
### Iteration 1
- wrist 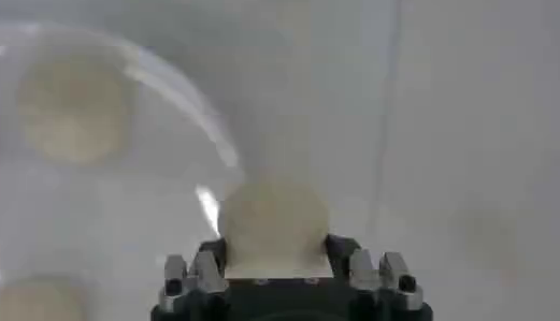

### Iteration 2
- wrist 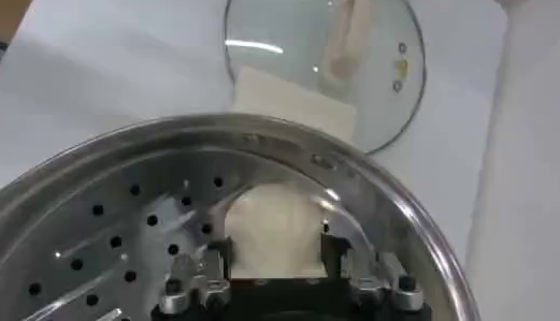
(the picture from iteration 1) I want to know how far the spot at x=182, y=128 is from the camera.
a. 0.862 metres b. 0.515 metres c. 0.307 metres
c.

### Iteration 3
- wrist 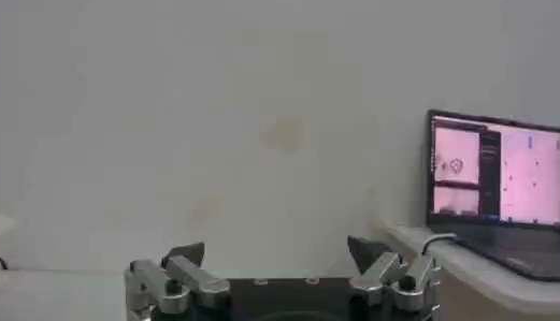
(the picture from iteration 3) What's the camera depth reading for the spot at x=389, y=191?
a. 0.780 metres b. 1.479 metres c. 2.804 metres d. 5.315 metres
a.
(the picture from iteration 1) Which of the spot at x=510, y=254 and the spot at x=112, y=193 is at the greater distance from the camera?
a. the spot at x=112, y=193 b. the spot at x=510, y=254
b.

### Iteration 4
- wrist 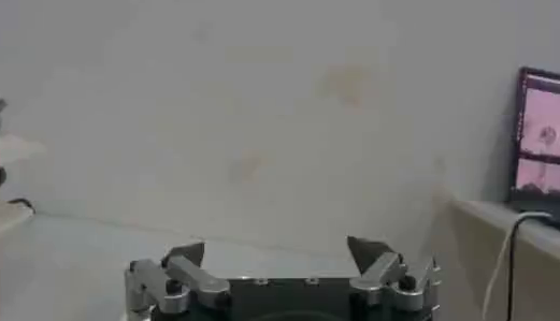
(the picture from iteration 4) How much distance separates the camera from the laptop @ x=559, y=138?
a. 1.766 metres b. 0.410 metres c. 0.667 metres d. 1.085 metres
c.
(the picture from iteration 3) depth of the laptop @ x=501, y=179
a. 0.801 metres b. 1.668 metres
a.
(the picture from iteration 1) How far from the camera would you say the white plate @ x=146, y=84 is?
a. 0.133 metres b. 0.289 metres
b.
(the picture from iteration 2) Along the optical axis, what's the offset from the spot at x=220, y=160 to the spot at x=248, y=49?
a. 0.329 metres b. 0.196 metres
b.
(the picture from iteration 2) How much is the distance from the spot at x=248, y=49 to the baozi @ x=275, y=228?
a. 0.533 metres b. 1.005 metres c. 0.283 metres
c.
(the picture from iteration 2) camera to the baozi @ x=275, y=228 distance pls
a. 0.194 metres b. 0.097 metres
a.
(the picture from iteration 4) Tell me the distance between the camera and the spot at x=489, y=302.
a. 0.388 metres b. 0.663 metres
b.
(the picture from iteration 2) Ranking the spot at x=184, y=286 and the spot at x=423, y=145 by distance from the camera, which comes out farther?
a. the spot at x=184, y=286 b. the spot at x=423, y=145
b.
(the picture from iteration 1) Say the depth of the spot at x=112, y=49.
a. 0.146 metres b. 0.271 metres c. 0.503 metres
b.
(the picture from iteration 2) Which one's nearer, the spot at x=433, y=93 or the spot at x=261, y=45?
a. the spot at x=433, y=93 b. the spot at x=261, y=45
b.
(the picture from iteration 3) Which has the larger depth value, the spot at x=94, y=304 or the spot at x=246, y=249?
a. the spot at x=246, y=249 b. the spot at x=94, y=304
a.
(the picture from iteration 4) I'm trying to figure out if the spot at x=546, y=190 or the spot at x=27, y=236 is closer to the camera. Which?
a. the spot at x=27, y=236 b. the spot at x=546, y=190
a.
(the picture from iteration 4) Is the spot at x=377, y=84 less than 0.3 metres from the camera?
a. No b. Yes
a.
